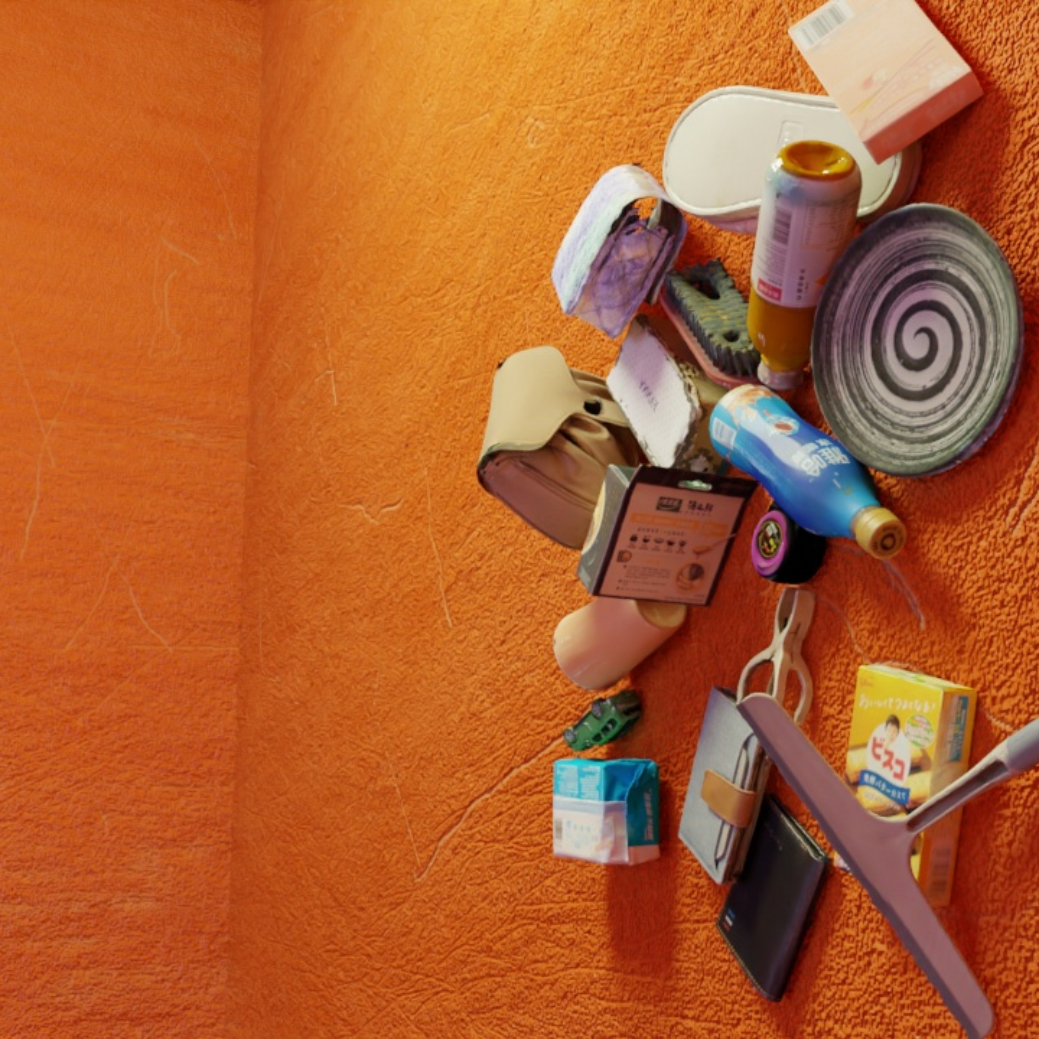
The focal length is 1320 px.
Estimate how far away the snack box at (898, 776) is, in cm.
85.6
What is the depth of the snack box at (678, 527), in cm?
108.4
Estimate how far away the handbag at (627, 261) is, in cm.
120.6
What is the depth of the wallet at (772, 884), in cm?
98.6
